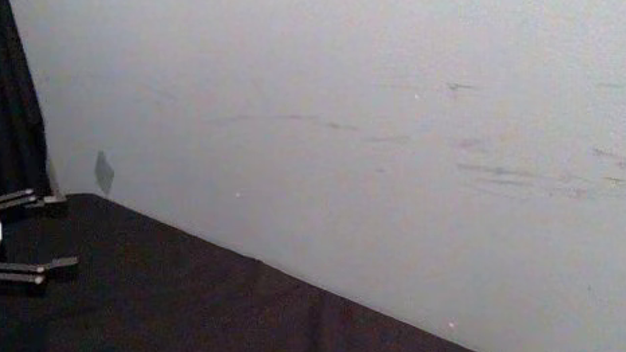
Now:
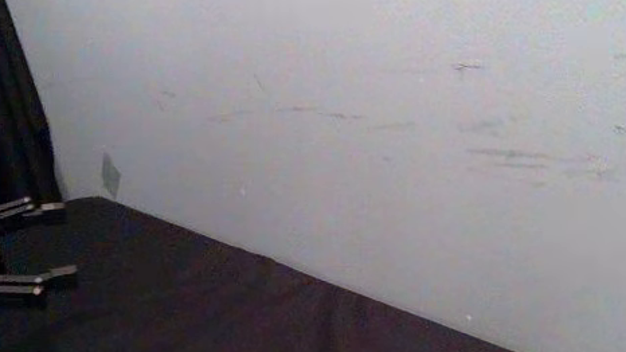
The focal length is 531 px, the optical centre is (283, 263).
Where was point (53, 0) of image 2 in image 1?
out of view
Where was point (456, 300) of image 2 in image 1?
[440, 307]
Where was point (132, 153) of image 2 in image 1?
[128, 152]
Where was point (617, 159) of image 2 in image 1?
[595, 180]
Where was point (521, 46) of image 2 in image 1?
[511, 70]
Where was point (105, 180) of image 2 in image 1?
[98, 177]
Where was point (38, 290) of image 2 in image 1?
[39, 280]
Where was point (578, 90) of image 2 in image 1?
[562, 114]
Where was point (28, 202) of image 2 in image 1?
[30, 194]
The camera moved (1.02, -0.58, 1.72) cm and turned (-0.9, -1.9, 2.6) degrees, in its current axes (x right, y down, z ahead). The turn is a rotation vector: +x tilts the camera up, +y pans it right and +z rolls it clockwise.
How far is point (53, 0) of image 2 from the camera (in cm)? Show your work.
Same point in image 1: out of view, so can't triangulate
Depth by eye ≈ 75.6 cm
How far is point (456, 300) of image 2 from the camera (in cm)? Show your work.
Same point in image 1: (440, 307)
Lens distortion: small
Without the rotation = (440, 307) rotated by (0.9, 1.9, -2.6) degrees = (461, 291)
Shift in y = 291 − 300 = -9 px, too small to triangulate
Depth by eye ≈ 46.0 cm
